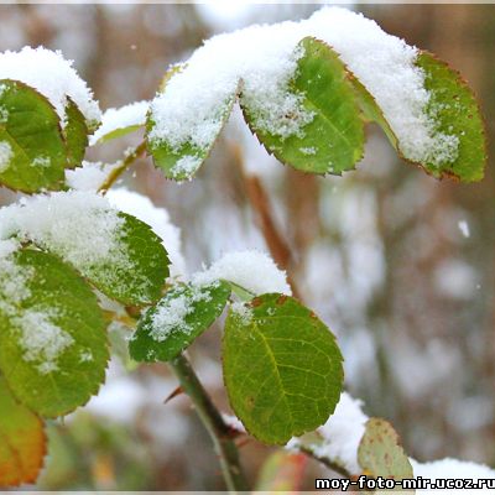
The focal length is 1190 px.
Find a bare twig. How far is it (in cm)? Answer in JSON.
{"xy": [212, 425], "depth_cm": 32.2}
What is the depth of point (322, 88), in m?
0.277
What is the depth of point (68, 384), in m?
0.261
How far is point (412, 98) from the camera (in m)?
0.280
